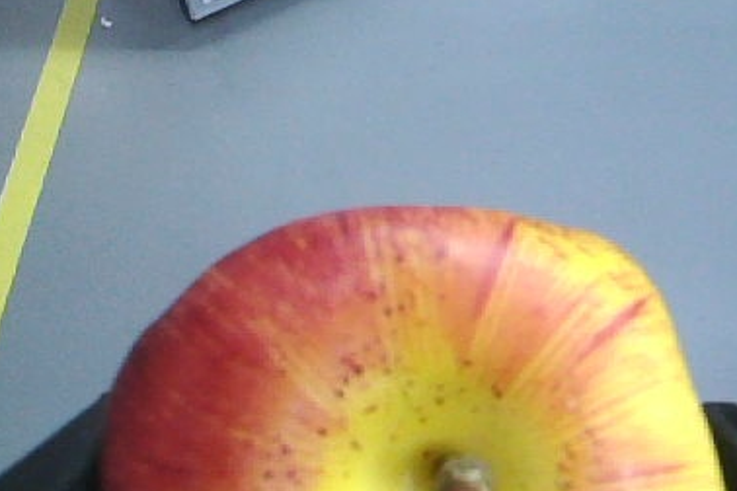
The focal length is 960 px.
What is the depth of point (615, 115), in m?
1.405
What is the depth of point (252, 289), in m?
0.105
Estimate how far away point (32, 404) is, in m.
1.180
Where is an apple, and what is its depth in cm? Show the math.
Pixel: (414, 486)
Edge pixels: (102, 465), (716, 465)
Size in the image = 716 − 102 = 614 px
Actual size ≈ 6.5 cm
Distance from the camera = focal length × actual size ÷ size in the image = 960 × 6.5 ÷ 614 = 10.2 cm
